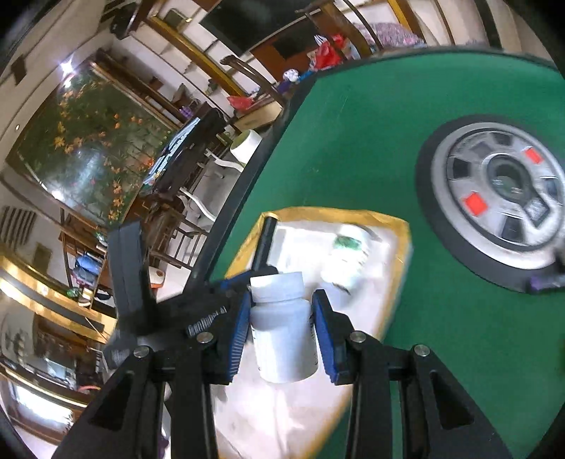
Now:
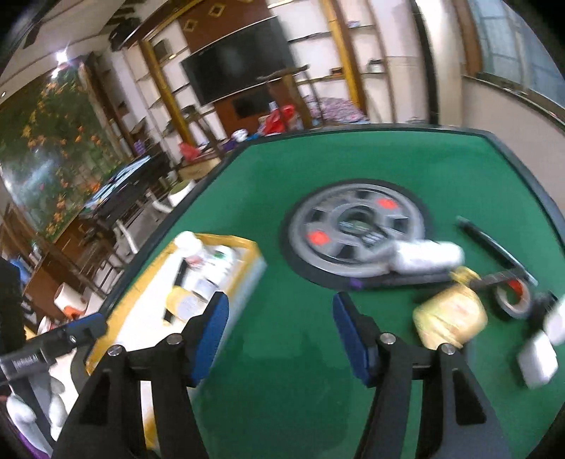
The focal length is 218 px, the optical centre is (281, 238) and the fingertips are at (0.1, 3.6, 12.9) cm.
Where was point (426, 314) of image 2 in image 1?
out of view
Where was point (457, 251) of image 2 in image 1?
out of view
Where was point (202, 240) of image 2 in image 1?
[315, 216]
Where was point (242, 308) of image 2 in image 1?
[391, 320]
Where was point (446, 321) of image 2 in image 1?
out of view
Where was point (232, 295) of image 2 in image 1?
[388, 309]
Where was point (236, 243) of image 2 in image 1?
[373, 222]
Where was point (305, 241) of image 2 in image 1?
[460, 208]
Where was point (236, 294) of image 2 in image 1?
[390, 305]
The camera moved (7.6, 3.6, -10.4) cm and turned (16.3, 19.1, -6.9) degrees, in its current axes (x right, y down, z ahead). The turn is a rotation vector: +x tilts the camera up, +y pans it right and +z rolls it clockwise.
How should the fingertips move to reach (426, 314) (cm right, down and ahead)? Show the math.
Same point in image 1: out of view, so can't triangulate
Estimated depth ≈ 15.9 cm
Right of the camera ≈ 13.4 cm
Down from the camera ≈ 7.0 cm
From the fingertips = (right, down, depth) - fingertips = (13.4, 7.0, 15.9) - (0.1, 3.6, 12.9) = (13.3, 3.4, 3.0) cm
Would closing now pinch that exact spot? no
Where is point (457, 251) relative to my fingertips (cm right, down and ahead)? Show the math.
Same point in image 1: out of view, so can't triangulate
Estimated depth ≈ 18.3 cm
Right of the camera ≈ 19.7 cm
Down from the camera ≈ 1.5 cm
From the fingertips = (right, down, depth) - fingertips = (19.7, 1.5, 18.3) - (0.1, 3.6, 12.9) = (19.6, -2.1, 5.4) cm
Would closing now pinch that exact spot? no
